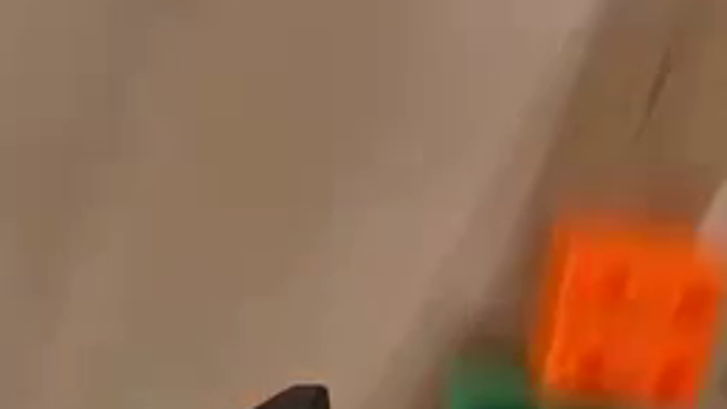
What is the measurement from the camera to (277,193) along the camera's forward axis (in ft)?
0.605

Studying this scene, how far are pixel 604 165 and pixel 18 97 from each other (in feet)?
0.365

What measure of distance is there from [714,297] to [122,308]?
11.5 centimetres

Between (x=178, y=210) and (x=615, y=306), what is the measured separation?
8.6cm

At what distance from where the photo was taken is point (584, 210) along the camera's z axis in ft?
0.607

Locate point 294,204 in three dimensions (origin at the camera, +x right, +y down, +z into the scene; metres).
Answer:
(-0.013, 0.000, 0.185)

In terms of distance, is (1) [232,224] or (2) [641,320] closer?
(2) [641,320]

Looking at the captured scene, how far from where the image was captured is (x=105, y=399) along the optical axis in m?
0.195

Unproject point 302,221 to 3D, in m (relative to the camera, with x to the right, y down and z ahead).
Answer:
(-0.011, 0.004, 0.186)

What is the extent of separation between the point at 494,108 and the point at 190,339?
0.077 m

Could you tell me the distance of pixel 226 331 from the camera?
191 millimetres

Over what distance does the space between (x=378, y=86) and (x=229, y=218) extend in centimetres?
3.9

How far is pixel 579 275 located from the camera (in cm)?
16.4

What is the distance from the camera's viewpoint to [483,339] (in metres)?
0.192

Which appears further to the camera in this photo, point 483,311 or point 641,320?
point 483,311

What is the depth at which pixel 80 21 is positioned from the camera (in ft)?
0.580

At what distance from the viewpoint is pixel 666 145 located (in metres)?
0.182

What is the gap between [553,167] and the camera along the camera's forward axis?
183 mm

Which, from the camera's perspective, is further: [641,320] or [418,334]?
[418,334]

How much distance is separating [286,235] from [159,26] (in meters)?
0.045

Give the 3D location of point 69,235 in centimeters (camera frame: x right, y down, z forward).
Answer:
(-5.5, 0.6, 18.6)
